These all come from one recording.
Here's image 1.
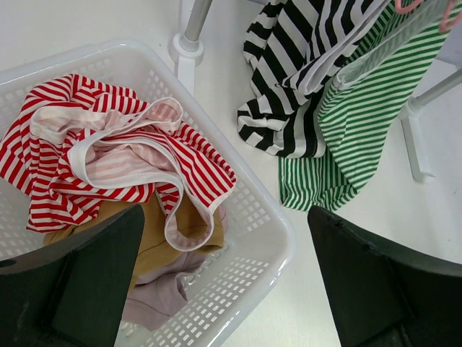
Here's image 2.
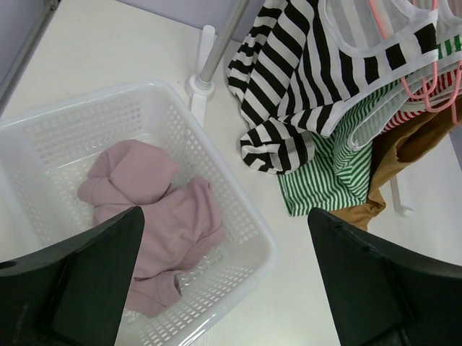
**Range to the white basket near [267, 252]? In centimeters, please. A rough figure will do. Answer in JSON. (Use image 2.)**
{"estimate_cm": 40}

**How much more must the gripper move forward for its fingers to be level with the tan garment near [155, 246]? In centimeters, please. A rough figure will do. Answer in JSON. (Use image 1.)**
{"estimate_cm": 5}

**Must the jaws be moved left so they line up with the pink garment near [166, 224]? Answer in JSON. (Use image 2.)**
{"estimate": true}

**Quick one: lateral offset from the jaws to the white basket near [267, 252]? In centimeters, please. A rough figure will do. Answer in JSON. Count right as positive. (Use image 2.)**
{"right_cm": 5}

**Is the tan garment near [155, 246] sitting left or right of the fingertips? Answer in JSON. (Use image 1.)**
{"estimate": "left"}

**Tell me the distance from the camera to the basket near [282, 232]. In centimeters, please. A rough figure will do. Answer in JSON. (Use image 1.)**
{"estimate_cm": 34}

